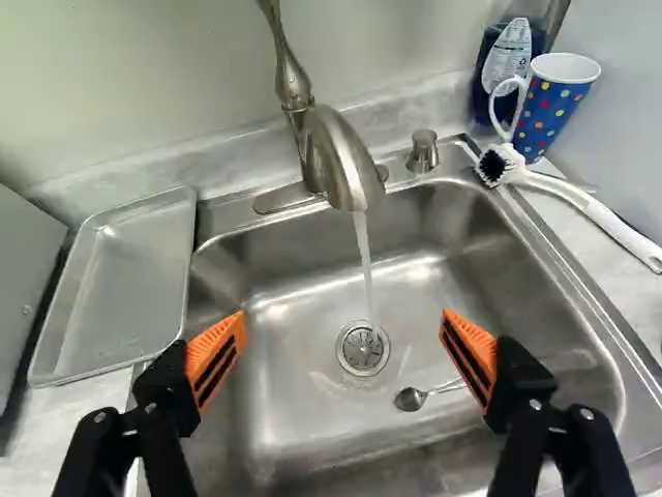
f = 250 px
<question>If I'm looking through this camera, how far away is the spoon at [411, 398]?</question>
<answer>Depth: 0.455 meters.</answer>
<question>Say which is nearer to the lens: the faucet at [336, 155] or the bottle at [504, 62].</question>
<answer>The faucet is closer to the camera.</answer>
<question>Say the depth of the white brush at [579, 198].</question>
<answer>Its depth is about 0.357 meters.</answer>
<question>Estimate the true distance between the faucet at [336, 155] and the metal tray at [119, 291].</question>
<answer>The distance is about 0.426 meters.</answer>
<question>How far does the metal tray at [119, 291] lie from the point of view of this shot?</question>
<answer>Maybe 0.394 meters.</answer>
